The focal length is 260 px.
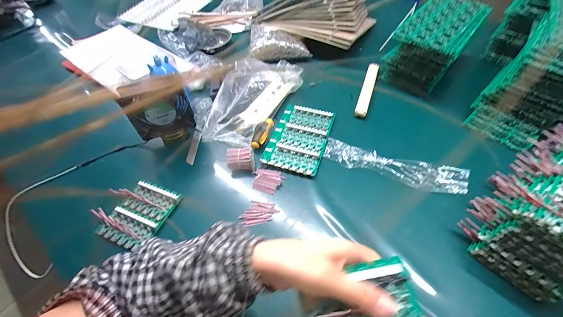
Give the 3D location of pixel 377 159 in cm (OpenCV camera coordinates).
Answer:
(19.6, 0.2, 53.8)

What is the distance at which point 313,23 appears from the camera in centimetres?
71.8

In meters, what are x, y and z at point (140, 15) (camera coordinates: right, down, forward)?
(-0.536, -0.543, 1.001)

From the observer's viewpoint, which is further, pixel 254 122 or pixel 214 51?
pixel 214 51

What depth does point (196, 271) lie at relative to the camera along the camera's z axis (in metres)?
0.276

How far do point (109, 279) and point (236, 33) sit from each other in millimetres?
782

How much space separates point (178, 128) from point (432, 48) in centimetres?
57.6

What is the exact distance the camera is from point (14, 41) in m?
0.920

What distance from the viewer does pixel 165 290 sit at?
28.0 cm

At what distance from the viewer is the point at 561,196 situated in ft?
1.071

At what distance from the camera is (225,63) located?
0.742m

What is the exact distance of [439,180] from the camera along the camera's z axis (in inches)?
19.98

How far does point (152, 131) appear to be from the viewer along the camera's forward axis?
1.843 feet

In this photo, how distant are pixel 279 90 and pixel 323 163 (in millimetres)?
240

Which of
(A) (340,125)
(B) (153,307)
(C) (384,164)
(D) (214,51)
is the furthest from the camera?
(D) (214,51)

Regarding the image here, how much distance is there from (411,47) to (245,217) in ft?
1.679

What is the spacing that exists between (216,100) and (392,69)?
43.7 cm

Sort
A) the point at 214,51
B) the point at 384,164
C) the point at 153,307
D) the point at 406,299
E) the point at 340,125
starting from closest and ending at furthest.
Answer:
the point at 406,299 → the point at 153,307 → the point at 384,164 → the point at 340,125 → the point at 214,51

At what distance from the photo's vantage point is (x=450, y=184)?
49.8 cm

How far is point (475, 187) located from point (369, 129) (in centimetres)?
22.6

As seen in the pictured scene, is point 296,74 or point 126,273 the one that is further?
point 296,74

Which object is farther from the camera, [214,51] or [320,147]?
[214,51]

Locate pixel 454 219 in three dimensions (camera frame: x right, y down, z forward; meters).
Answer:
(0.301, 0.105, 0.457)
